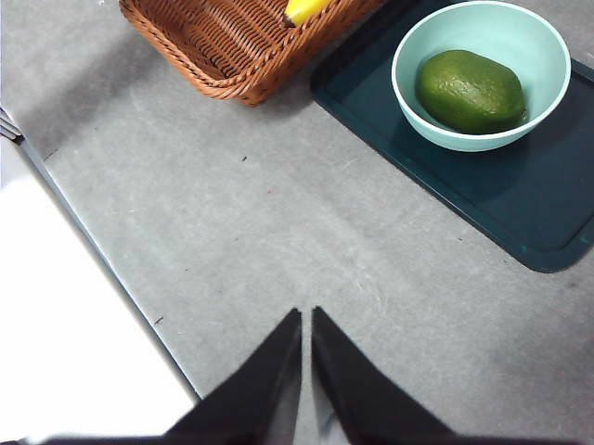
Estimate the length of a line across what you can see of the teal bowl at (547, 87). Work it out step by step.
True size ~ 12.0 cm
Edge pixels: (403, 112), (559, 34)
Apparent size = sqrt((559 - 403)**2 + (112 - 34)**2) = 174 px
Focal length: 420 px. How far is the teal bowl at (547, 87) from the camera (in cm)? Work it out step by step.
Distance = focal length * true size / apparent size = 420 * 12.0 / 174 = 29.0 cm
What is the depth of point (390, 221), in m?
0.335
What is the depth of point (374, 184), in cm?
34.9
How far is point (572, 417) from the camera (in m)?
0.266
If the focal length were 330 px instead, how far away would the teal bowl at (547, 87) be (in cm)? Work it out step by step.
Distance = focal length * true size / apparent size = 330 * 12.0 / 174 = 22.8 cm
